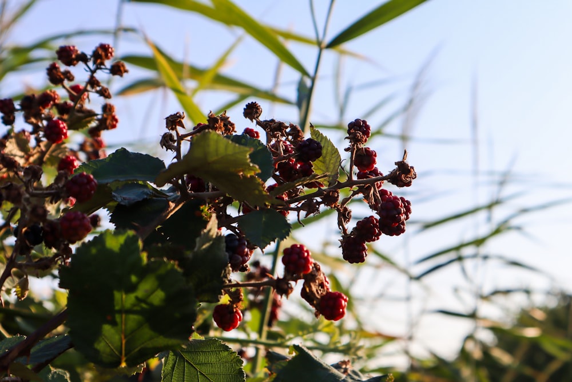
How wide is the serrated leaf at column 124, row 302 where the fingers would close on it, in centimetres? 5.3 cm
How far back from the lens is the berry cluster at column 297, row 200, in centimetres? 36.1 cm
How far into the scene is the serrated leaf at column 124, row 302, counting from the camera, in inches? 12.7 in
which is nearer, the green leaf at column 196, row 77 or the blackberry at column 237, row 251 The blackberry
